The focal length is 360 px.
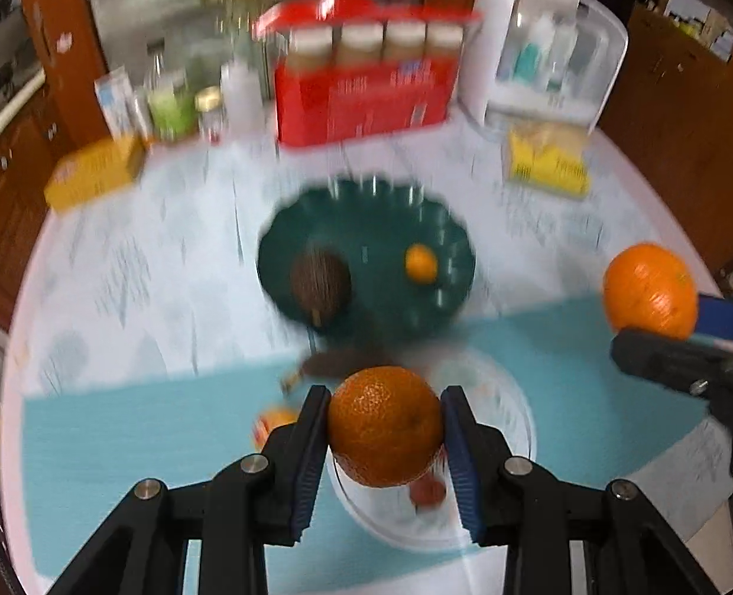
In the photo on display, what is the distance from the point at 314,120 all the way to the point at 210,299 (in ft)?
0.94

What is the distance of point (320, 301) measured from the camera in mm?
339

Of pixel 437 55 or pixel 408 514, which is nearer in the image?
pixel 408 514

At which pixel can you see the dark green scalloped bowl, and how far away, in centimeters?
[445,236], 42.5 centimeters

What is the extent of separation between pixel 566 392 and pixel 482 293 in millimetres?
150

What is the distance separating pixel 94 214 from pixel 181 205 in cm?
17.6

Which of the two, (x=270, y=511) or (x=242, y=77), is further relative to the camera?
(x=242, y=77)

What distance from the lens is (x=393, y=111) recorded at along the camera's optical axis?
19.98 inches

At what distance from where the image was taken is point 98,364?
13.19 inches

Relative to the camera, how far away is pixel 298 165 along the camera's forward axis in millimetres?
509

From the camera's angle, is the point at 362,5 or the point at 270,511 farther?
the point at 362,5

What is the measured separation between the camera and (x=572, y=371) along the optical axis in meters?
0.36

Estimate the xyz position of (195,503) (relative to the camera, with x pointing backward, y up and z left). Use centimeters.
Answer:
(-6.3, -4.4, 3.8)

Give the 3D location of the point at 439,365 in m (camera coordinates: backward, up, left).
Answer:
(-0.359, -0.069, -0.074)

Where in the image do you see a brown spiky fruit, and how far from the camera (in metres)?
(321, 280), 0.339 metres

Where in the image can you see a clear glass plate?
(499, 407)

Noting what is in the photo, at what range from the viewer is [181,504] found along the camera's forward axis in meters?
0.06

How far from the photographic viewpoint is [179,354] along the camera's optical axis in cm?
35.0

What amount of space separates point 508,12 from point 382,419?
560mm

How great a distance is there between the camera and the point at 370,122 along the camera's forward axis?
51.2cm
